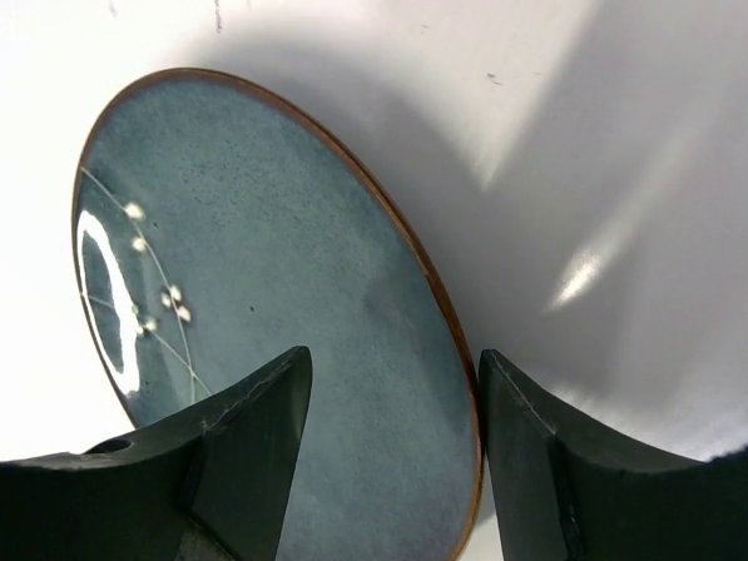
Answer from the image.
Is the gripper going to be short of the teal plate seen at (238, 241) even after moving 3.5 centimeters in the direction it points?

Yes

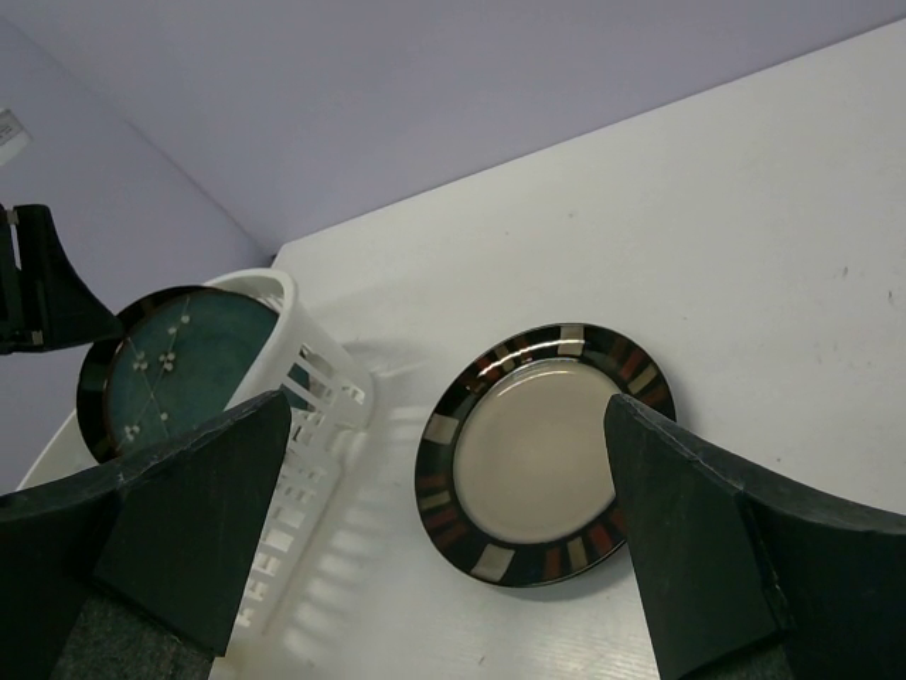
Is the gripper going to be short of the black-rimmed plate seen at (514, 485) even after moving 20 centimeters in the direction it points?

No

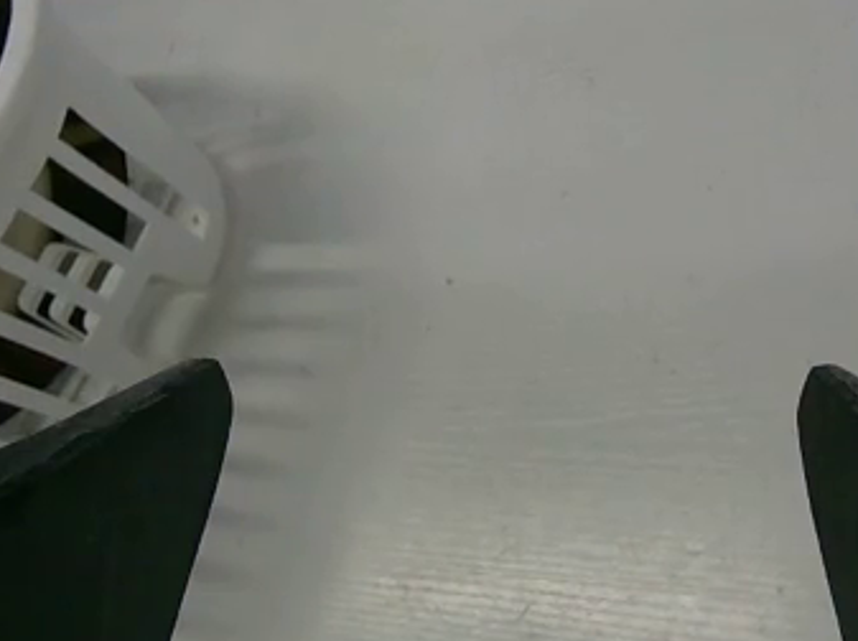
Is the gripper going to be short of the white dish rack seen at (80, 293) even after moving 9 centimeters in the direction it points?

Yes

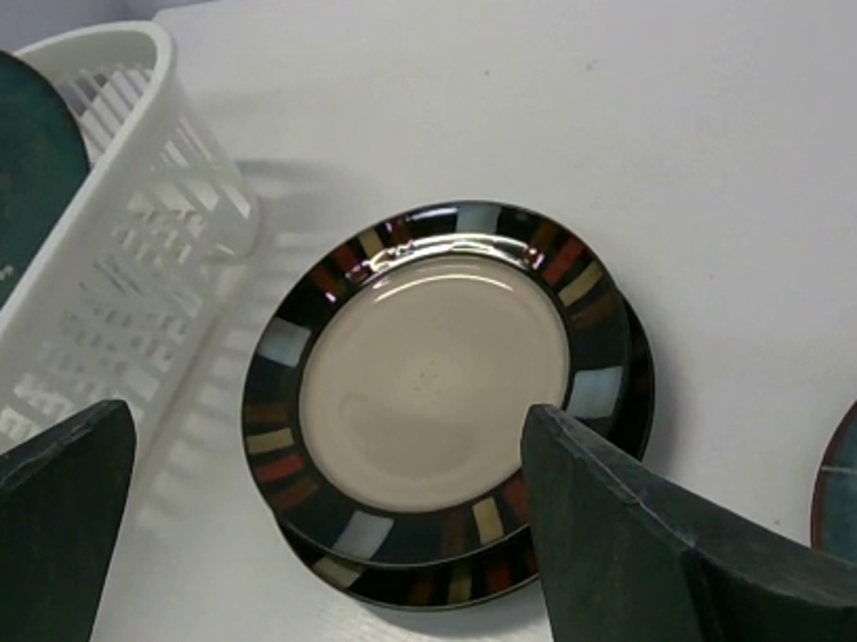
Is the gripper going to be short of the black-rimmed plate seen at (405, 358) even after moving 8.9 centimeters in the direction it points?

Yes

